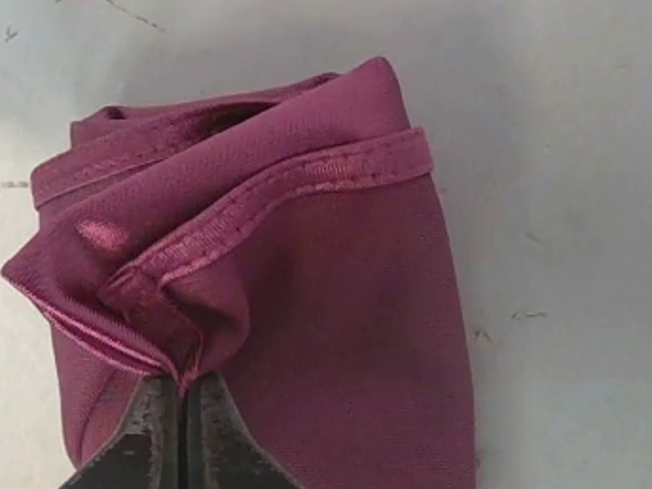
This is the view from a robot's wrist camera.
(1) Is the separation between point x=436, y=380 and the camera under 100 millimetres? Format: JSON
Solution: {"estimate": false}
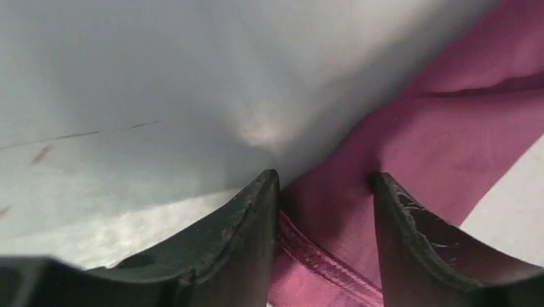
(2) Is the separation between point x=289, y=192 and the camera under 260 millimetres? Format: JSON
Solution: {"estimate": true}
